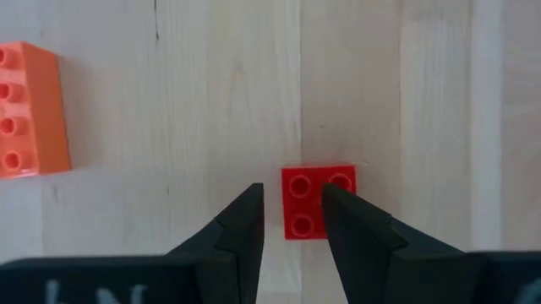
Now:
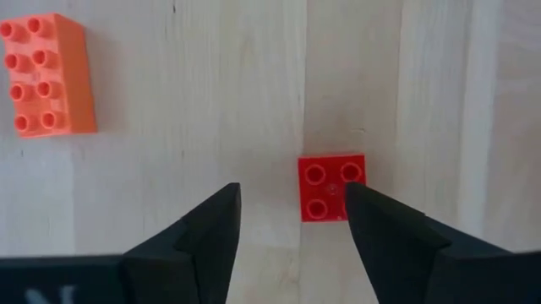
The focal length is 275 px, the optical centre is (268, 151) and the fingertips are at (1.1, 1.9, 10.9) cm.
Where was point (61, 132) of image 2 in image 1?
[27, 173]
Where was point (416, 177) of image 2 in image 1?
[421, 194]
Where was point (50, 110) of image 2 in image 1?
[14, 149]
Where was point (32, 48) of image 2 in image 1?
out of view
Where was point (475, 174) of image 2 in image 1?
[487, 191]
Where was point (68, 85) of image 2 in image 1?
[36, 121]
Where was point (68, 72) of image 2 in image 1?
[37, 106]
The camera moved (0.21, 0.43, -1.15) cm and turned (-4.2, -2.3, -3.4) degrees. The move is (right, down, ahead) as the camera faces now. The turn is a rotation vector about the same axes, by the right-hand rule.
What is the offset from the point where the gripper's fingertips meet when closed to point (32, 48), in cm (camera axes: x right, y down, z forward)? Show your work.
In image 1: out of view, so can't triangulate
Depth by eye ≈ 14.5 cm
Right of the camera ≈ -12.6 cm
Down from the camera ≈ -5.5 cm
From the fingertips = (right, down, depth) − fingertips = (-12.6, -5.5, 14.5) − (1.1, 1.9, 10.9) = (-13.7, -7.4, 3.6) cm
Would closing now pinch that exact spot? no
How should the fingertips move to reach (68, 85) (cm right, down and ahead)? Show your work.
In image 1: (36, 121)
Lens distortion: small, but the parallax is too slight for a reliable depth
Depth by eye ≈ 14.6 cm
Right of the camera ≈ -10.8 cm
Down from the camera ≈ -3.6 cm
From the fingertips = (right, down, depth) − fingertips = (-10.8, -3.6, 14.6) − (1.1, 1.9, 10.9) = (-11.9, -5.5, 3.7) cm
Would closing now pinch that exact spot? no
